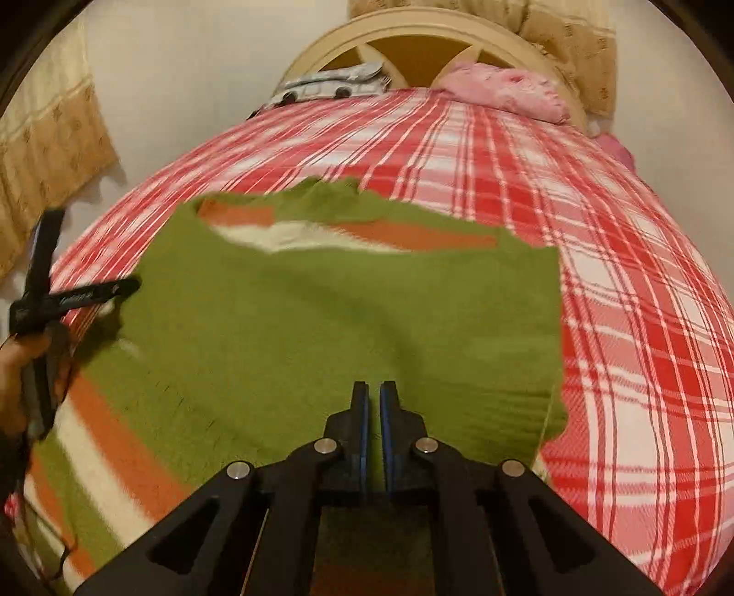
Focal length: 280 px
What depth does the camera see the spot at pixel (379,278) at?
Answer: About 16.9 centimetres
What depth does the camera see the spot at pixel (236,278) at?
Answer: About 18.9 centimetres
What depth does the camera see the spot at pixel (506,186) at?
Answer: About 30.0 centimetres
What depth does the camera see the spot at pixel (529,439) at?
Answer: About 9.3 centimetres
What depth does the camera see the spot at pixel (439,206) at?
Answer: About 26.7 centimetres
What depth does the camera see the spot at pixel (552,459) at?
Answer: About 10.9 centimetres
